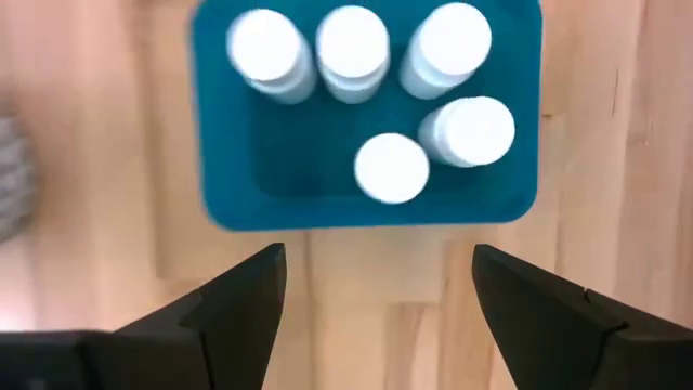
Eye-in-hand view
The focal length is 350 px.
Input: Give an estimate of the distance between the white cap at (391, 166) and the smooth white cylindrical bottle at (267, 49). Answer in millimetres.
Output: about 87 millimetres
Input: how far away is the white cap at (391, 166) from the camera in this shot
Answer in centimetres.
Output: about 18.6 centimetres
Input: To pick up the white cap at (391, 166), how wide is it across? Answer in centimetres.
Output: about 3.8 centimetres
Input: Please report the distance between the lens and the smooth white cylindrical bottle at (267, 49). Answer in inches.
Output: about 7.0 inches
